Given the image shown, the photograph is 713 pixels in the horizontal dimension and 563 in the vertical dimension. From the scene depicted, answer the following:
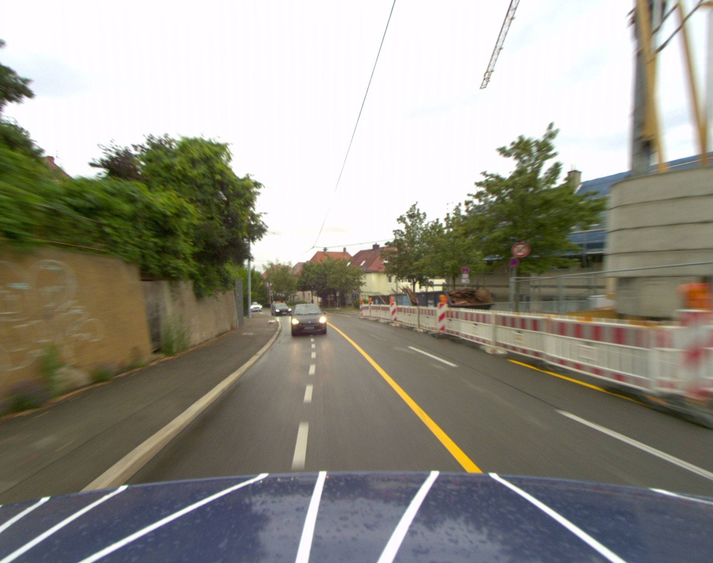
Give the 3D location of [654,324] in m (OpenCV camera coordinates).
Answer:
(7.37, 1.12, 9.10)

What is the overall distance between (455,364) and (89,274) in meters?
8.10

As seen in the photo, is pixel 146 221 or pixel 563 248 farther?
pixel 563 248

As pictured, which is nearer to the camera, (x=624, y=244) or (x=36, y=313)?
(x=36, y=313)

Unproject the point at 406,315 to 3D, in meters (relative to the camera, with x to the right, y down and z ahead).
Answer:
(2.33, 1.75, 16.69)

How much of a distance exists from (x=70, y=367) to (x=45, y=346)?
2.06 ft

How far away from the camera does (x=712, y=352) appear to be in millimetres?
4909

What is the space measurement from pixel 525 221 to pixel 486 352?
6809 millimetres

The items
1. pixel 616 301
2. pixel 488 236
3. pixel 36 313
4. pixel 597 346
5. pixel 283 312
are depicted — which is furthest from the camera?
pixel 283 312

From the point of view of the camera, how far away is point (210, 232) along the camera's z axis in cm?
1054

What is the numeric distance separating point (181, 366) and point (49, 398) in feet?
11.2

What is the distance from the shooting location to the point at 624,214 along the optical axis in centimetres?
899

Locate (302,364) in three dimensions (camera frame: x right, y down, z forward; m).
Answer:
(-1.49, 2.23, 8.64)

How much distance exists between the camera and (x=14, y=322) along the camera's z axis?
4.11 m

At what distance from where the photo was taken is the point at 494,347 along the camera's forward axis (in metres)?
8.98

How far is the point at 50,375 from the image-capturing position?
171 inches

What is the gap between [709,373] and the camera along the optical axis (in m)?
4.53

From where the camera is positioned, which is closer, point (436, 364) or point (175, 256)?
point (436, 364)

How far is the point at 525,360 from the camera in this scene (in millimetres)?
7737

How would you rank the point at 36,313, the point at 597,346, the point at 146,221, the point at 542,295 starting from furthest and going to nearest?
the point at 542,295 > the point at 146,221 > the point at 597,346 > the point at 36,313

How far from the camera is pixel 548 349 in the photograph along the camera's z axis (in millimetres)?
6962

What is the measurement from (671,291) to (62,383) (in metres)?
12.4

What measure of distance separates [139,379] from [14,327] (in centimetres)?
288
